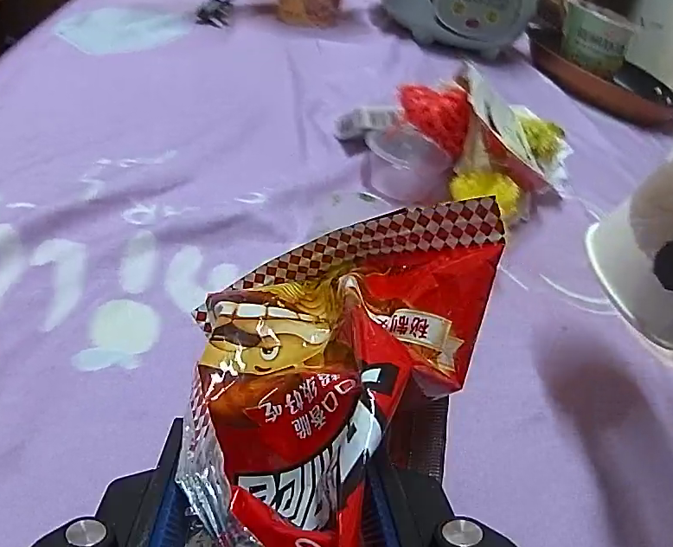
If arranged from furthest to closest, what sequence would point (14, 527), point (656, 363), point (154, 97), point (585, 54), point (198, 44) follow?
point (585, 54) → point (198, 44) → point (154, 97) → point (656, 363) → point (14, 527)

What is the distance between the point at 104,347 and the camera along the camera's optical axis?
0.214m

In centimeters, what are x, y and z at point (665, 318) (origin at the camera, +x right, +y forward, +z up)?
(13.3, 18.4, -1.6)

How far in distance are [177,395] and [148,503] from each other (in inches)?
5.07

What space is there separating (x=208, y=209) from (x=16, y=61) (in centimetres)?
31.9

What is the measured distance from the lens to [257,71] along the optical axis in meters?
0.465

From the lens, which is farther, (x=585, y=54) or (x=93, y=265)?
(x=585, y=54)

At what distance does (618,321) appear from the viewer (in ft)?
0.976

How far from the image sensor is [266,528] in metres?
0.090

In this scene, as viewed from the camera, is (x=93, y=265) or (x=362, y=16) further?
(x=362, y=16)

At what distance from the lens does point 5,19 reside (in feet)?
6.053

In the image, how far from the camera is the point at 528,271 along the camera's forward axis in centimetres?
31.5

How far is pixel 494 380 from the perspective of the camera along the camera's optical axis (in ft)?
0.803

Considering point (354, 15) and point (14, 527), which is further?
point (354, 15)

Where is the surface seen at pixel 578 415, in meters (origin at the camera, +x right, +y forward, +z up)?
(0.121, 0.238, -0.068)

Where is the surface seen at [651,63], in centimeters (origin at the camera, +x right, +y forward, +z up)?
(114.7, 155.9, 75.0)

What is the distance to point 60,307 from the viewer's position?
0.733ft

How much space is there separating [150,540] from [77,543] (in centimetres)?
1.2

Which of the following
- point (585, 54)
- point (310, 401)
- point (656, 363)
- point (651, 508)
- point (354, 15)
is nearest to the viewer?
point (310, 401)

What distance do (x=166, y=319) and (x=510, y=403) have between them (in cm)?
16.5

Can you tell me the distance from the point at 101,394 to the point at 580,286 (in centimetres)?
28.0

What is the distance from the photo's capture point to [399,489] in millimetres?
88

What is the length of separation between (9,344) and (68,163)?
0.152 metres
